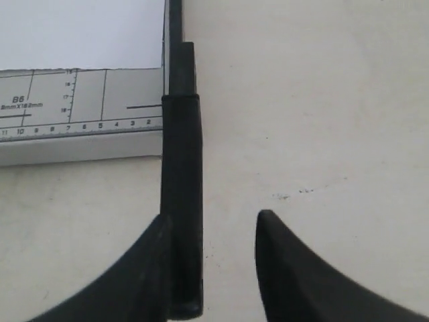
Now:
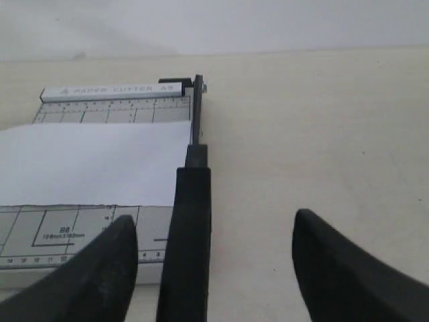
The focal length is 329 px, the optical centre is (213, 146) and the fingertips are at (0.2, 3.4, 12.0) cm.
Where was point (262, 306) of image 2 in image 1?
[253, 175]
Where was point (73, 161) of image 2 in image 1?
[20, 18]
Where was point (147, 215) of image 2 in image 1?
[118, 81]
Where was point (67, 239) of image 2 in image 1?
[22, 110]
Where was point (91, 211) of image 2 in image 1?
[48, 77]
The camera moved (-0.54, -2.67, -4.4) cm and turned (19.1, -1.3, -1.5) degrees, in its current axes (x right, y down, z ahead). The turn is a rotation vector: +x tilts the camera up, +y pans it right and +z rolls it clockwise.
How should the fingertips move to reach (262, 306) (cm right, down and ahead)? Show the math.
Same point in image 1: (253, 175)
Lens distortion: small, but the parallax is too slight for a reliable depth
Depth by eye ≈ 25.4 cm
Right of the camera ≈ 3.7 cm
Down from the camera ≈ 12.2 cm
From the fingertips = (right, down, depth) - fingertips = (3.7, 12.2, 25.4) - (0.2, 3.4, 12.0) = (3.5, 8.8, 13.4) cm
Between the fingers? no
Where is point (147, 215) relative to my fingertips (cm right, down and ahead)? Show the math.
Same point in image 1: (118, 81)
Lens distortion: small
With the camera's turn undone = (118, 81) rotated by (-19.1, 1.3, 1.5) degrees = (127, 190)
Parallax in y = 190 - 215 = -25 px
Pixels from centre = 190 - 146 = 44 px
Depth = (focal length × move down - pixels from centre × move ahead) / parallax = (329 × (-2.67) - 44 × (-4.4)) / (-25) = (-878.43 - (-193.6)) / (-25) = -684.83 / (-25) = 27.4 cm
Right of the camera = (x - centre x) × depth / focal length = (147 - 213) × 27.4 / 329 = -5.5 cm
Down from the camera = (y - centre y) × depth / focal length = (215 - 146) × 27.4 / 329 = 5.7 cm
From the fingertips = (right, down, depth) - fingertips = (-5.5, 5.7, 27.4) - (0.2, 3.4, 12.0) = (-5.7, 2.3, 15.4) cm
Between the fingers? no
